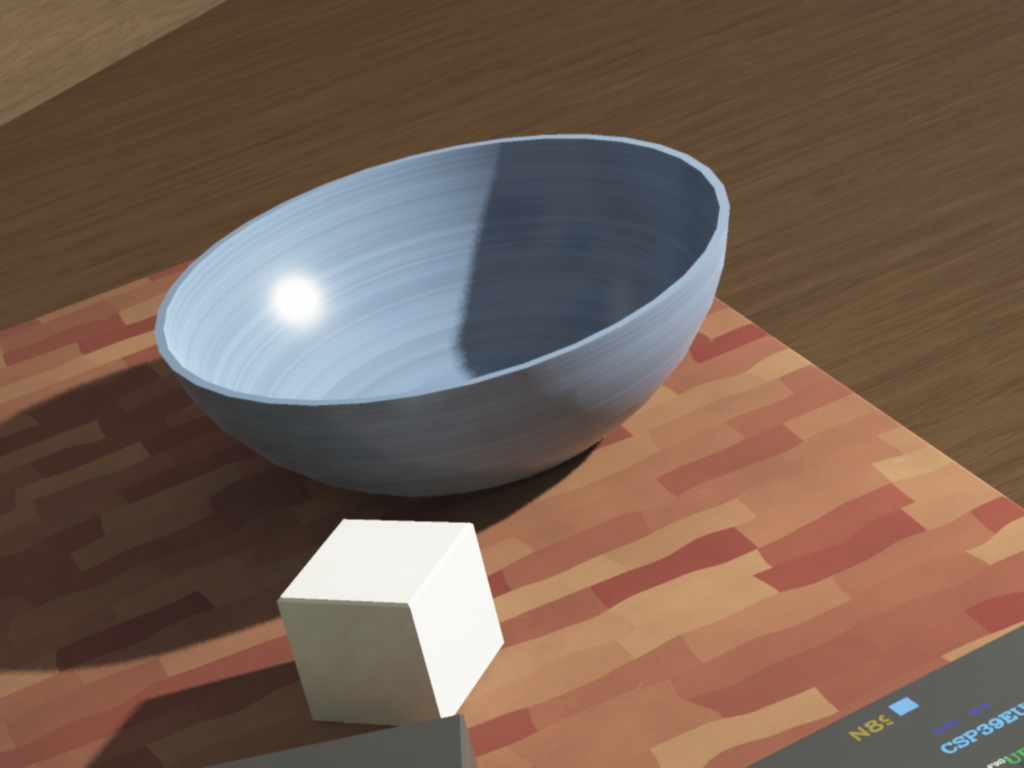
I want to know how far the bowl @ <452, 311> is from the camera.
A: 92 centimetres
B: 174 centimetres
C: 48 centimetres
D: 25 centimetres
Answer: A: 92 centimetres
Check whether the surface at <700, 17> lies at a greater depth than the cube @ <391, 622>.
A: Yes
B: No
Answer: A: Yes
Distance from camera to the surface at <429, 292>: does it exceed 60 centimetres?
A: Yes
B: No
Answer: A: Yes
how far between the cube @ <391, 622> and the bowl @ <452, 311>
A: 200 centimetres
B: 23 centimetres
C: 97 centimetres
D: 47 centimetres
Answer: B: 23 centimetres
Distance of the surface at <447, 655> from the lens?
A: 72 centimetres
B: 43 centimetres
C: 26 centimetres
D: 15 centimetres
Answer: A: 72 centimetres
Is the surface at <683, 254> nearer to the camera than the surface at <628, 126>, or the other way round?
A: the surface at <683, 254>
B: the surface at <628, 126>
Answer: A: the surface at <683, 254>
